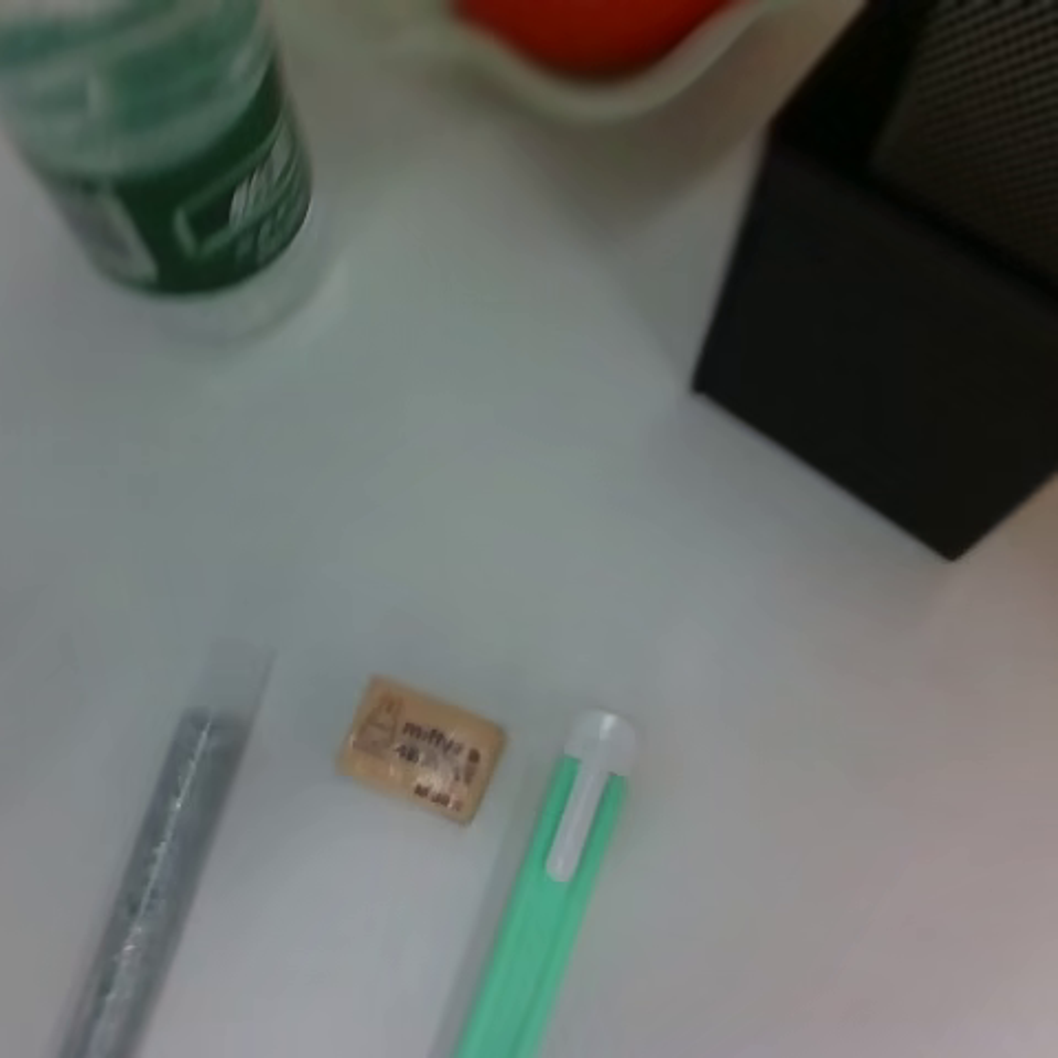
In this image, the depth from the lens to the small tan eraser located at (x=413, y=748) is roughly 28.2 cm.
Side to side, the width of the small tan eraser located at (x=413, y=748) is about 2.2 cm.
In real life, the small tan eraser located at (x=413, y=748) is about 3.1 cm long.
